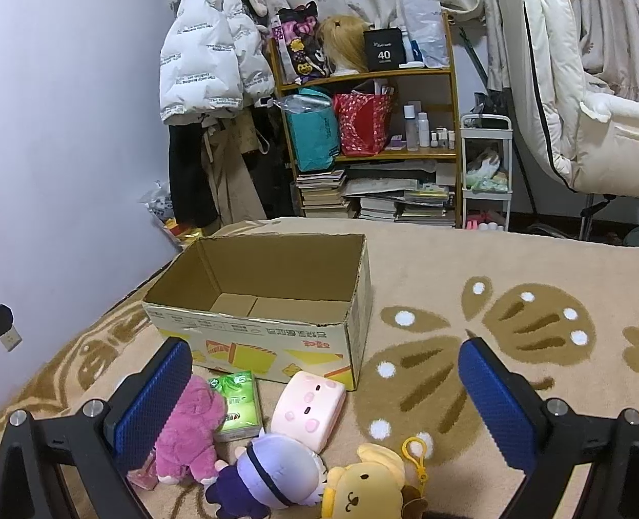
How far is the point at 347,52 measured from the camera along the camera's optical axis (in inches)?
40.16

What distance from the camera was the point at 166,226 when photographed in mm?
1264

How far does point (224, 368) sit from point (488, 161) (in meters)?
1.138

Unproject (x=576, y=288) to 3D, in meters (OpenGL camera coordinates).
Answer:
(0.389, -0.049, -0.363)

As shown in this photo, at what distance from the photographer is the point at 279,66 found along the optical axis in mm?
1075

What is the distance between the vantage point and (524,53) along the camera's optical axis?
552 mm

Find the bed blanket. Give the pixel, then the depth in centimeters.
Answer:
(557,268), 41.7 centimeters

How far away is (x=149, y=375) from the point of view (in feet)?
0.261

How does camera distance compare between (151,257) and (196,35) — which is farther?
(151,257)

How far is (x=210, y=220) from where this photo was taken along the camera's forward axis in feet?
4.252

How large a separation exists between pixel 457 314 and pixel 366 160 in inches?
36.21

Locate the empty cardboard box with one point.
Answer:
[275, 319]

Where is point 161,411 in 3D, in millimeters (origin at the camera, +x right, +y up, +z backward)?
(-48, -47, -80)

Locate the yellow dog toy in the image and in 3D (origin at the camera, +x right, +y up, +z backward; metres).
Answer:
[360,506], at (0.029, -0.185, -0.181)

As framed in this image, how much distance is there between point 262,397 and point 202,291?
7.59 inches

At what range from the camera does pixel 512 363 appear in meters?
0.299

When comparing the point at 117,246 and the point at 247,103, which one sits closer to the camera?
the point at 247,103

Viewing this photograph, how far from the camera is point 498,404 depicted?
0.240ft

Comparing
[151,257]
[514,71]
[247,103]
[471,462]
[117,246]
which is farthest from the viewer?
[151,257]

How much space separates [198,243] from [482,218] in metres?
1.171
